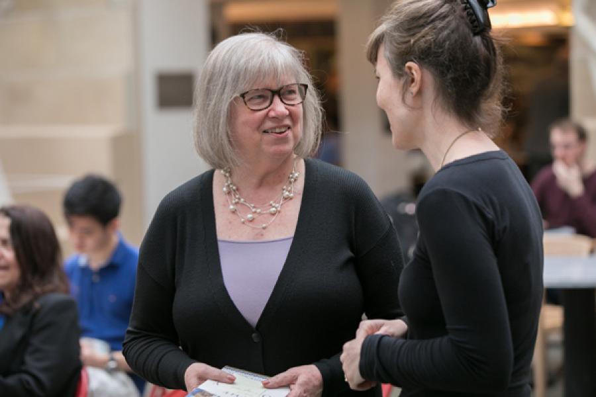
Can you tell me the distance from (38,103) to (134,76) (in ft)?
3.43

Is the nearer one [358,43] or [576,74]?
[576,74]

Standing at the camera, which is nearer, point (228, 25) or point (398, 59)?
point (398, 59)

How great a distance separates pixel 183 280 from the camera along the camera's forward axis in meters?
5.01

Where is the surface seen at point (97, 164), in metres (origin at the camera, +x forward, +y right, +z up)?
(15.62, -1.63, 0.28)

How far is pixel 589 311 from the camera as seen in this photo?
9211 millimetres

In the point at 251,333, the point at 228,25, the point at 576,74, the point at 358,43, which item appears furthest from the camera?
the point at 228,25

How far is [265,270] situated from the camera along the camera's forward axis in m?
4.91

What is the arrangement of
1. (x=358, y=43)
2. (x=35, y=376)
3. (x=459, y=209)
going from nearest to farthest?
1. (x=459, y=209)
2. (x=35, y=376)
3. (x=358, y=43)

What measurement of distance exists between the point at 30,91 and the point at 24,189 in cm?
90

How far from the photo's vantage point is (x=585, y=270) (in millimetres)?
9383

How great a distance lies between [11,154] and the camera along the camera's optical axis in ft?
54.7

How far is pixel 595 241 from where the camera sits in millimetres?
12078

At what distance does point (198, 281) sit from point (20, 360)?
1.59 m

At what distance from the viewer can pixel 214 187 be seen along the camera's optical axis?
17.2 ft

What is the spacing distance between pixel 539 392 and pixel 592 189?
2347 mm

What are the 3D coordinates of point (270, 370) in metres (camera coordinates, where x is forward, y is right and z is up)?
(4.92, -0.07, -0.44)

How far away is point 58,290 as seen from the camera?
6734 mm

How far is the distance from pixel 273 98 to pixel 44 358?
1679mm

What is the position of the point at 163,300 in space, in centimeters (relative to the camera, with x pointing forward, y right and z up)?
(514, -36, -27)

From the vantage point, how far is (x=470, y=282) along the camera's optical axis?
3.58m

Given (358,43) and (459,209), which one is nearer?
(459,209)

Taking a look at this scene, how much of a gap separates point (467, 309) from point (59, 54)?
42.2 feet
